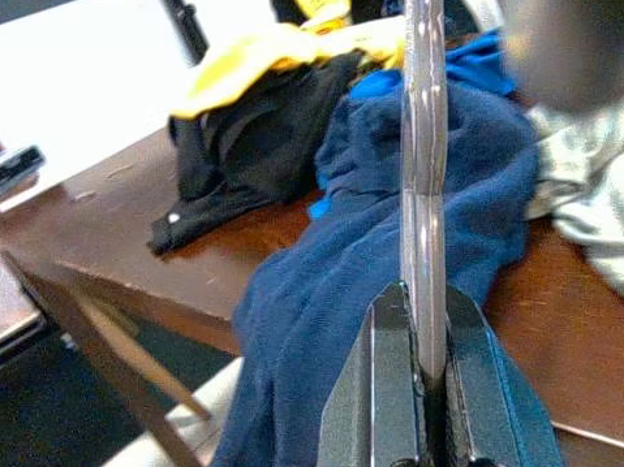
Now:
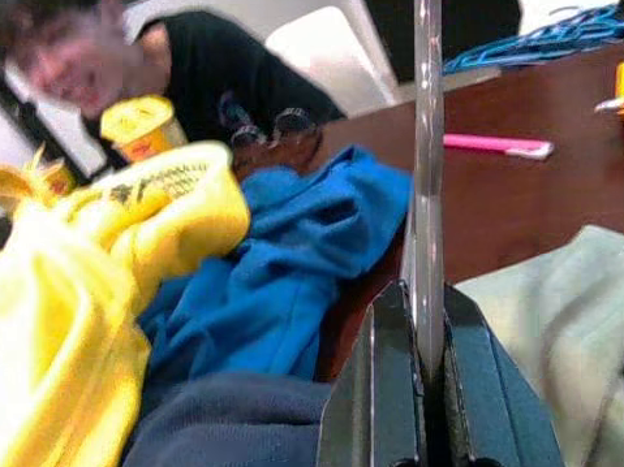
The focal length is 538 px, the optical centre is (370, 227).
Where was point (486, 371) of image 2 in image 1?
on the gripper
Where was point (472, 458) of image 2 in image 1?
on the gripper
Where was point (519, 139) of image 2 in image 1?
out of view
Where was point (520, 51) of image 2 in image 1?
out of view
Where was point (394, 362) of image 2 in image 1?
on the gripper
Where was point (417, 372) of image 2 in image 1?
on the gripper
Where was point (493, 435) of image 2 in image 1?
on the gripper
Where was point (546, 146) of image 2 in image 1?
out of view
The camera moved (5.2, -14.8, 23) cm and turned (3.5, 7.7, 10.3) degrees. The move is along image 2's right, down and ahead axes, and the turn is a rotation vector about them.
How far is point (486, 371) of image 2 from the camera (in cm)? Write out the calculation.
Match in image 1: it moves with the camera, so can't triangulate
Depth ≈ 7.9 cm
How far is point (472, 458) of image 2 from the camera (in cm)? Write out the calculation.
Match in image 1: it moves with the camera, so can't triangulate
Depth ≈ 6.6 cm
